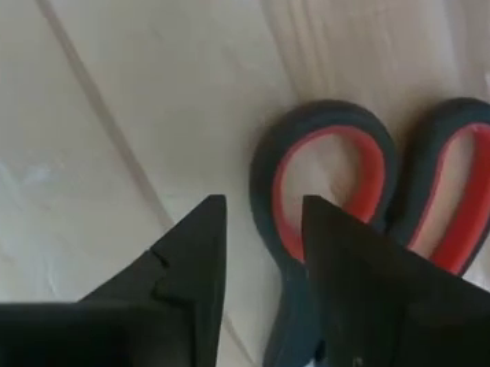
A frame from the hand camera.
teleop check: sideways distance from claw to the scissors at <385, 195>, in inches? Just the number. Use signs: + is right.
1.3

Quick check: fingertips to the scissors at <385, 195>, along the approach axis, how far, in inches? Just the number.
0.5

